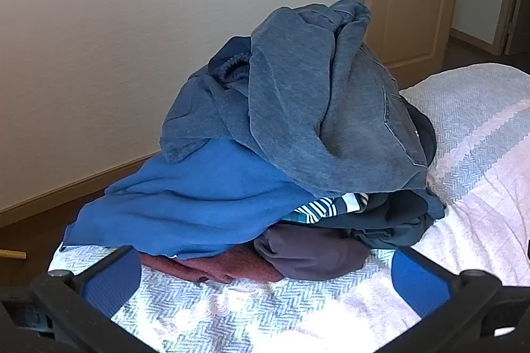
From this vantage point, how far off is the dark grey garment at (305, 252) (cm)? 58.7 cm.
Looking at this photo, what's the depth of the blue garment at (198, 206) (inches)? 23.4 in.
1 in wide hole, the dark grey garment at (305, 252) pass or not No.
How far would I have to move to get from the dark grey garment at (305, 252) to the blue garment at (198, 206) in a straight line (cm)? 17.5 cm.
